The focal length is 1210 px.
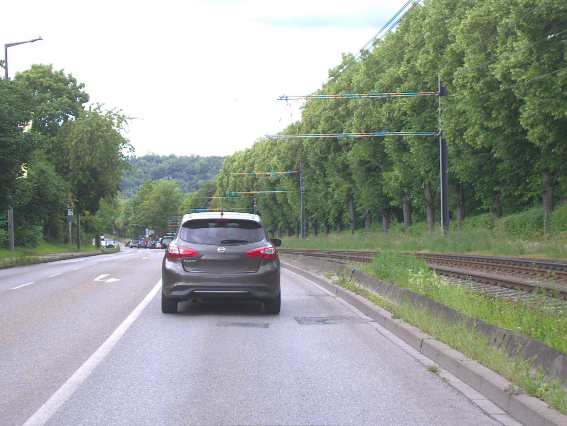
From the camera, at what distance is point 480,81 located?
1985 inches

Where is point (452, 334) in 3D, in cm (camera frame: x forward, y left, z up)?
(1280, -177, -126)

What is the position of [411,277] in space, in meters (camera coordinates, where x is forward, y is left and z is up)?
(20.19, -2.12, -1.06)

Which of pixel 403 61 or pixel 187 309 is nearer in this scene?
pixel 187 309

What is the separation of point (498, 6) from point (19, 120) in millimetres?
19402

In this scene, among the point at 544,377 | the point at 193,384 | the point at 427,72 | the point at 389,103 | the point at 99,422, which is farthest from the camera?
the point at 389,103

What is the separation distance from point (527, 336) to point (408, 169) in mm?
63488

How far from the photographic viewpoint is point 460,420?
8796mm

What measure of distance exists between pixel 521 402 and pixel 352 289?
13.9m

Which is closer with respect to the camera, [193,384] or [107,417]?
[107,417]

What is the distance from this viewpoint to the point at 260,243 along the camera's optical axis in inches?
679

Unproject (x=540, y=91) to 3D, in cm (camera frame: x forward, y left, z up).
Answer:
(4320, -911, 427)

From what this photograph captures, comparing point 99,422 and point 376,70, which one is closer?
point 99,422

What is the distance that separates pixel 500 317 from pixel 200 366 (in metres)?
3.47

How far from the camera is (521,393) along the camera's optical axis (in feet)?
29.9

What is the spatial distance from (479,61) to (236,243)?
3499 cm

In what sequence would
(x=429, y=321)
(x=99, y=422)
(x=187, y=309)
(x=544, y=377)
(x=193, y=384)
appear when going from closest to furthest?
1. (x=99, y=422)
2. (x=544, y=377)
3. (x=193, y=384)
4. (x=429, y=321)
5. (x=187, y=309)

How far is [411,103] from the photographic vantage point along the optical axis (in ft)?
217

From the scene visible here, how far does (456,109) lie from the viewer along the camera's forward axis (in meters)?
58.2

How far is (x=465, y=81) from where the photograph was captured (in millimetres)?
51297

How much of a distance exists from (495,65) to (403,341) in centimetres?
3536

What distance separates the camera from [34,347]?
13.4 meters

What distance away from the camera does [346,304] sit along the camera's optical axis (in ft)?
67.9
